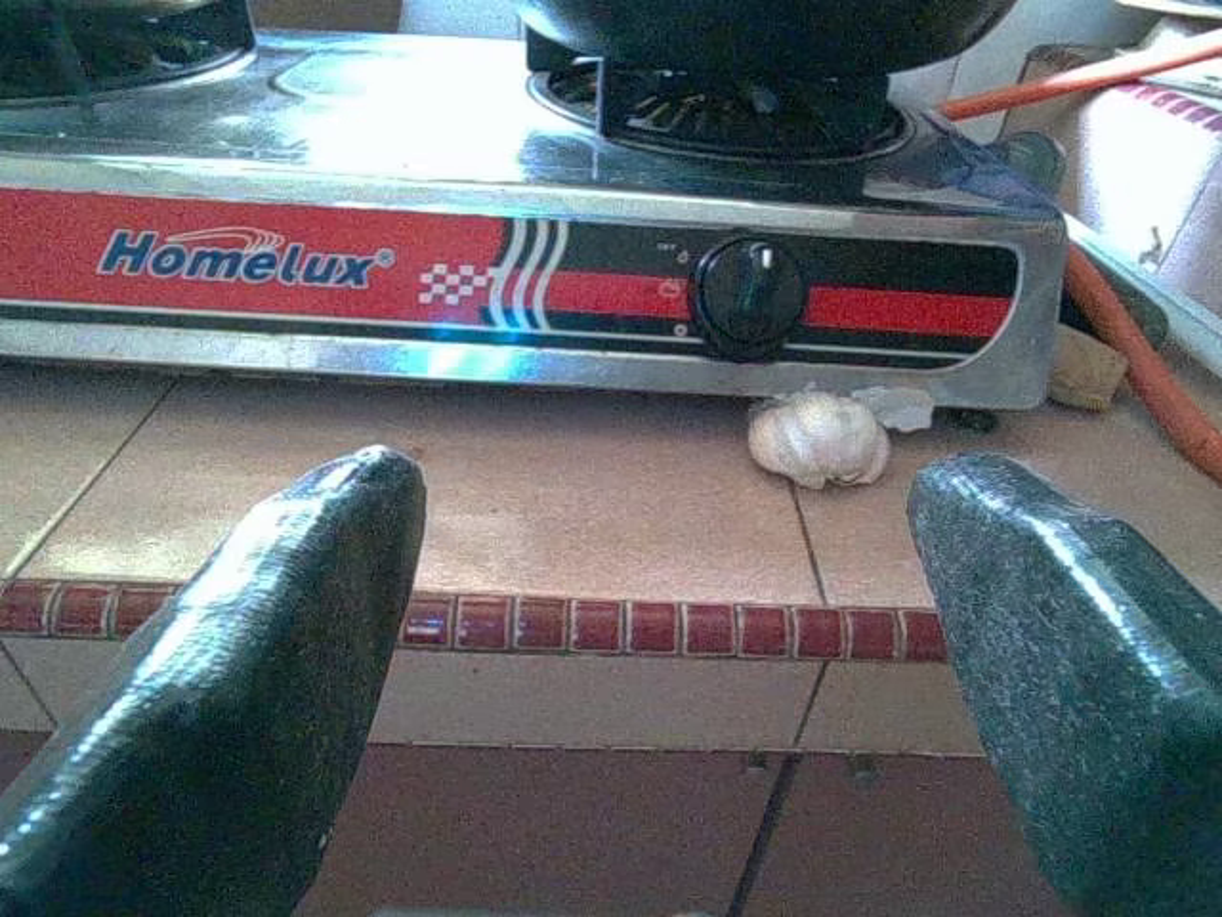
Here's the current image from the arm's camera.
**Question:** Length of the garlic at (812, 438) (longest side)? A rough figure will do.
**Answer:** ~6 centimetres

